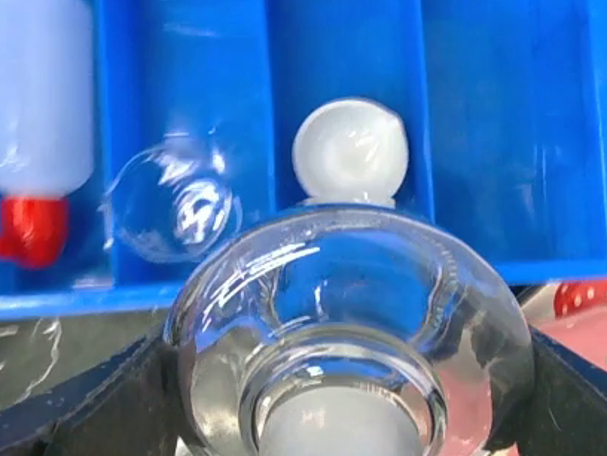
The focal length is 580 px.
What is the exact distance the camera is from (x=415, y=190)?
1.121 ft

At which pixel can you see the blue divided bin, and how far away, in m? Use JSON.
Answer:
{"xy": [514, 88], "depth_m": 0.359}

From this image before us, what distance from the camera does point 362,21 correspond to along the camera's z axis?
36.5cm

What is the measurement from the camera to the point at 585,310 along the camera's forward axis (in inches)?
12.93

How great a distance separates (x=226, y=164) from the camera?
1.189ft

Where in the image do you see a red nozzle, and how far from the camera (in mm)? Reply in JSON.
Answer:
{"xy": [15, 228], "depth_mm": 319}

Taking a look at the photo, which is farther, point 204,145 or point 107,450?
point 204,145

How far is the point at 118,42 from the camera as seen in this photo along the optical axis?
0.334 m

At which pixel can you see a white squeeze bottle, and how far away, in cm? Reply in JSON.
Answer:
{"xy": [30, 72], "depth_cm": 31.9}

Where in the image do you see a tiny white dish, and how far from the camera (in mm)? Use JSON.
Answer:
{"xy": [350, 151], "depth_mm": 341}

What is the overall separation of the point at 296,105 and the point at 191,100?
6.4 cm

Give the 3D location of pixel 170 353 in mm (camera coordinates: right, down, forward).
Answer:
(-27, 26, 122)

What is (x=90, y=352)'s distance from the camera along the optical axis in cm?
36.6

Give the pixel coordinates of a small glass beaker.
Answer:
[173,198]

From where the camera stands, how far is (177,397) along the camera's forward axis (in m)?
0.122

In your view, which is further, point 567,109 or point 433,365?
point 567,109

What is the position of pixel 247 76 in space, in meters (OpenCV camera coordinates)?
(-0.033, -0.092, 0.365)

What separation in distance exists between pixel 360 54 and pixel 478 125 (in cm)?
8.5

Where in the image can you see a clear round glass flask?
(336, 297)

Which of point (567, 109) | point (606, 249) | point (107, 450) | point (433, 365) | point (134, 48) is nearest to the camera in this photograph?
point (107, 450)

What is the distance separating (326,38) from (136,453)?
1.014 ft

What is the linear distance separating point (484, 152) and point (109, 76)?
22.0cm

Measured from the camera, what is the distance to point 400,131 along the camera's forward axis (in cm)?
34.3
